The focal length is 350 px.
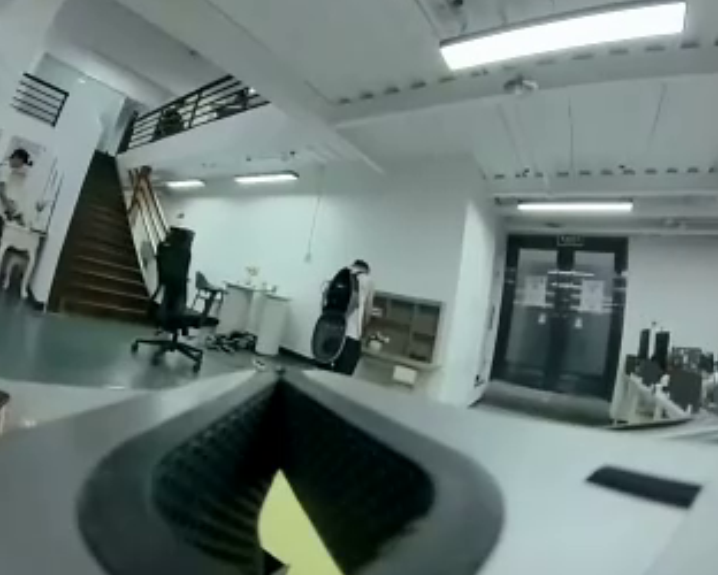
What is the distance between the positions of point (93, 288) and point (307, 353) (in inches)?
97.37

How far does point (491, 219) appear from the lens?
4.375 metres

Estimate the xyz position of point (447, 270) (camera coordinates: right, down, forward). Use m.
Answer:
(0.853, -0.151, 3.424)

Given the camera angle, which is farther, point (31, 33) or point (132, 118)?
point (132, 118)

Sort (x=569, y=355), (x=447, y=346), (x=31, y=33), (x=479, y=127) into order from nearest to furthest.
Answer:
(x=31, y=33), (x=479, y=127), (x=447, y=346), (x=569, y=355)

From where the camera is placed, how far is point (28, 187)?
8.376ft

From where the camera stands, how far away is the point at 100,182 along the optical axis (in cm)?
342.6

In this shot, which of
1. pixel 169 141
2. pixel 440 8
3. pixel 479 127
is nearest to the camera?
pixel 440 8

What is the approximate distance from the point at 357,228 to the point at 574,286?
3544mm

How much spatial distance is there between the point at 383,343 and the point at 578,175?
2751mm

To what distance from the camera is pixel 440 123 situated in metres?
2.886

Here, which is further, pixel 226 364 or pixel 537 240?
pixel 537 240

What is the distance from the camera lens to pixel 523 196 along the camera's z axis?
403.1cm

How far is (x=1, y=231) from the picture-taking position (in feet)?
7.423

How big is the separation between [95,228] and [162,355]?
1.944 meters

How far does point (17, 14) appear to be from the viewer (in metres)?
0.762

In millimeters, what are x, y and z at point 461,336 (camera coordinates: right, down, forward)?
(1045, 516, 3682)

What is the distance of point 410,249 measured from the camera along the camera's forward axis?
3.602m

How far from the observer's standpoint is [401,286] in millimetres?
3587

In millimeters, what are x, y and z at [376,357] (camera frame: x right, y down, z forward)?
(171, 672, 3433)

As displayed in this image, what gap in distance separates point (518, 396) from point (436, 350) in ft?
9.035

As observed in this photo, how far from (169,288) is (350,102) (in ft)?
7.126

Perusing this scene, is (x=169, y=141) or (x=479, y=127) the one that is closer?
(x=479, y=127)
